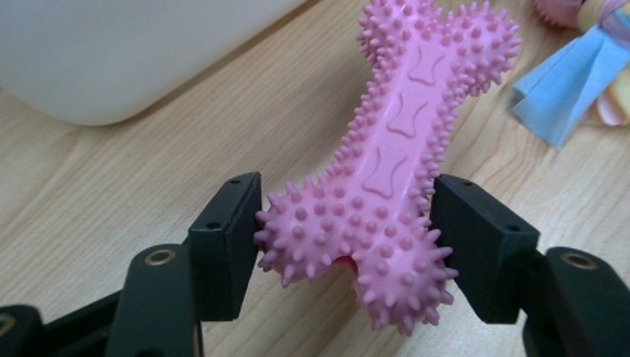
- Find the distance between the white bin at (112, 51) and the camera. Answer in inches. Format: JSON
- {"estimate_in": 4.5}
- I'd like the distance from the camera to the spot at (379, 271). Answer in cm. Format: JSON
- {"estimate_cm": 7.2}
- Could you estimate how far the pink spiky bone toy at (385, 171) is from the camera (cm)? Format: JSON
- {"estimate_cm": 8.0}
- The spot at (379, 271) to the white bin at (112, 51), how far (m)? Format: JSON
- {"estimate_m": 0.116}
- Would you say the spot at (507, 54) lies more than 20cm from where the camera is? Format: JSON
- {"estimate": false}
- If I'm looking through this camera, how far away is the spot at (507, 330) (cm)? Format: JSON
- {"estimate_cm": 12.2}
